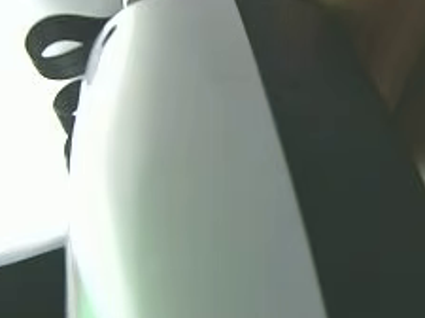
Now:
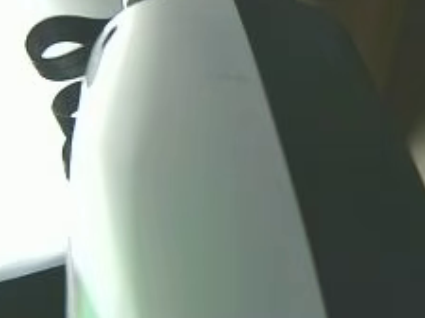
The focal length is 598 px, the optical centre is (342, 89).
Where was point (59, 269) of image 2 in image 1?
[58, 256]
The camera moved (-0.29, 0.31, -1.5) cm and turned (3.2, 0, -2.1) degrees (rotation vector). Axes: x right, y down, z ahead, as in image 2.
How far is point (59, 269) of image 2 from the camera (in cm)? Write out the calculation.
Match in image 1: (58, 256)
Lens distortion: too large to triangulate
Depth ≈ 53.4 cm
